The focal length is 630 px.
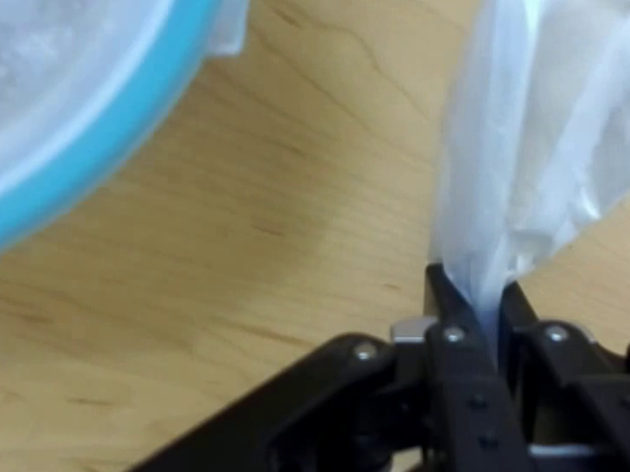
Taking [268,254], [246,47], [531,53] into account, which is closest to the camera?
[531,53]

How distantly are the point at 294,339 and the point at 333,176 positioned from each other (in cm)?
6.3

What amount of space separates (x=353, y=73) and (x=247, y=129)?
0.127 feet

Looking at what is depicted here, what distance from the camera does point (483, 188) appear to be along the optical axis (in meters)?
0.14

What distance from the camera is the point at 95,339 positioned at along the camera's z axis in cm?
20.7

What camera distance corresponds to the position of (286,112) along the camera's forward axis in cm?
20.0

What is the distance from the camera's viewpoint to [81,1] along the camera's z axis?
0.338 feet

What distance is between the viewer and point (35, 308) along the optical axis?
0.20 m

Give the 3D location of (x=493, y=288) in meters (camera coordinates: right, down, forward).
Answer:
(0.042, 0.012, 0.147)

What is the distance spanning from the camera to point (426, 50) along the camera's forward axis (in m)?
0.21

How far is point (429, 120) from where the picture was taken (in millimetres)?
219

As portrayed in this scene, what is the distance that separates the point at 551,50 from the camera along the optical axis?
132mm

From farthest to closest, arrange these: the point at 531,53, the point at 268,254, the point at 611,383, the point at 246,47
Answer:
the point at 268,254
the point at 246,47
the point at 531,53
the point at 611,383

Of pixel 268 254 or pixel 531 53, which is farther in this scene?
pixel 268 254

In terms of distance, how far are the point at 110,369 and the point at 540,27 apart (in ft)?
0.55

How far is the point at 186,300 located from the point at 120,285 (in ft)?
0.07

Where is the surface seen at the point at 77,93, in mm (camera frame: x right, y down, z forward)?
(-38, -23, 104)

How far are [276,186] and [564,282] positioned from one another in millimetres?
143

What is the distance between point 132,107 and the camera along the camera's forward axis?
4.16 inches

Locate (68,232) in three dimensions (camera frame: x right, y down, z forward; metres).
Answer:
(-0.073, -0.001, 0.192)

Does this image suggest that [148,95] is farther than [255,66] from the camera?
No

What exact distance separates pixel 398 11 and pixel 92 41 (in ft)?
0.40
